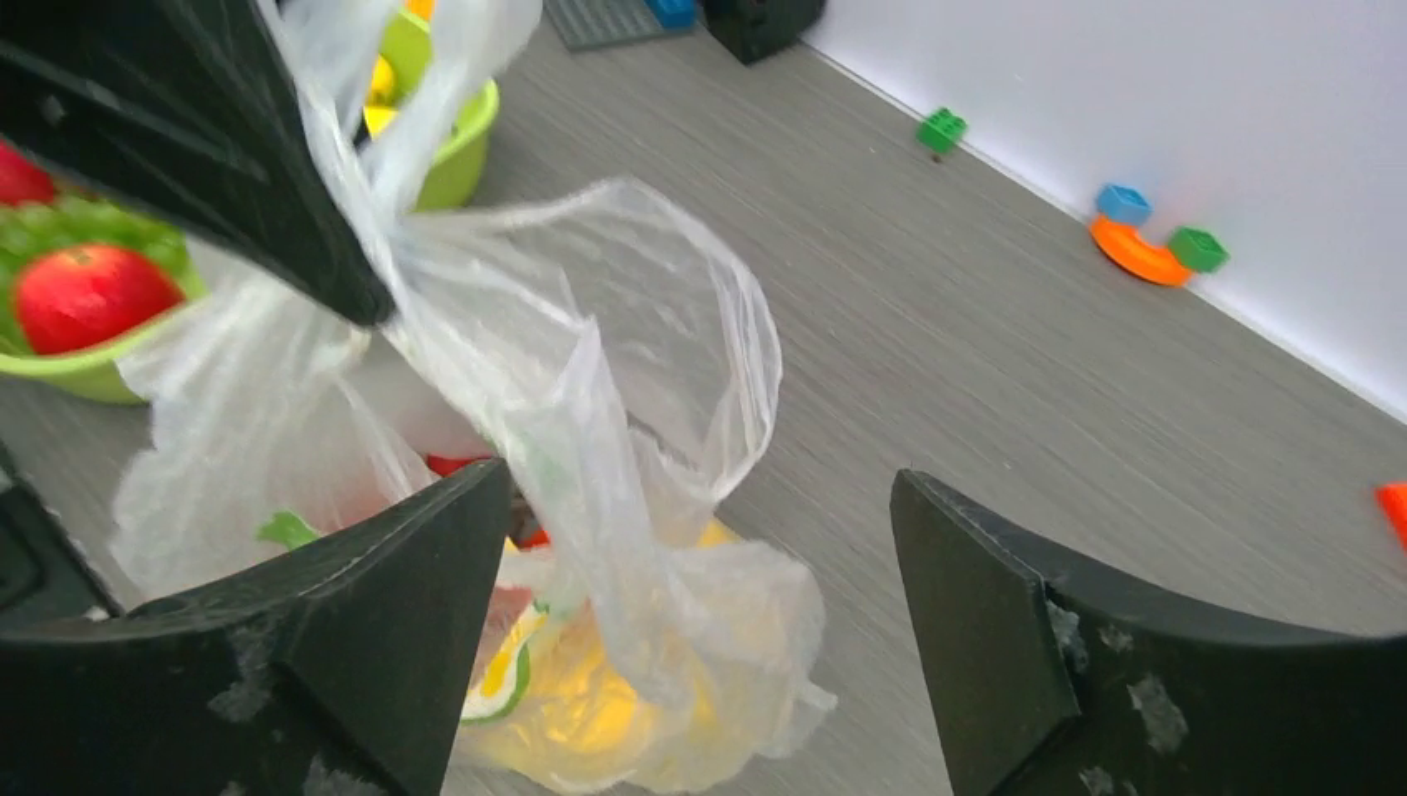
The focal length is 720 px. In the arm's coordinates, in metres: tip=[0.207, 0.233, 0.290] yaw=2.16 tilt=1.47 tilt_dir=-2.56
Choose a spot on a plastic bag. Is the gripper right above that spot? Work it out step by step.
Plastic bag: pixel (548, 365)
Spot straight below the gripper: (645, 719)
Gap right in the picture ≈ -0.034 m
Gap up in the picture ≈ 0.031 m
Picture right, in the arm's axes = (cos(yaw), sin(yaw)) = (cos(2.16), sin(2.16)) = (-0.556, 0.831)
Picture up, in the arm's axes = (-sin(yaw), cos(yaw)) = (-0.831, -0.556)
Move = gap right × picture right + gap up × picture up = -0.034 × (-0.556, 0.831) + 0.031 × (-0.831, -0.556) = (-0.007, -0.045) m
Goal = tip + move = (0.207, 0.233) + (-0.007, -0.045) = (0.200, 0.188) m
Length of the move = √((-0.007)² + (-0.045)²) = 0.046 m
Lined up (within 0.02 m)? 0.046 ≥ 0.02, so no
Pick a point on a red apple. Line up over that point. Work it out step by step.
Red apple: pixel (83, 291)
Spot straight below the gripper: (645, 719)
Gap right in the picture ≈ -0.325 m
Gap up in the picture ≈ 0.197 m
Picture right, in the arm's axes = (cos(yaw), sin(yaw)) = (cos(2.16), sin(2.16)) = (-0.556, 0.831)
Picture up, in the arm's axes = (-sin(yaw), cos(yaw)) = (-0.831, -0.556)
Move = gap right × picture right + gap up × picture up = -0.325 × (-0.556, 0.831) + 0.197 × (-0.831, -0.556) = (0.017, -0.380) m
Goal = tip + move = (0.207, 0.233) + (0.017, -0.380) = (0.224, -0.147) m
Length of the move = √(0.017² + (-0.380)²) = 0.380 m
Already lined up (within 0.02 m)? 0.380 ≥ 0.02, so no
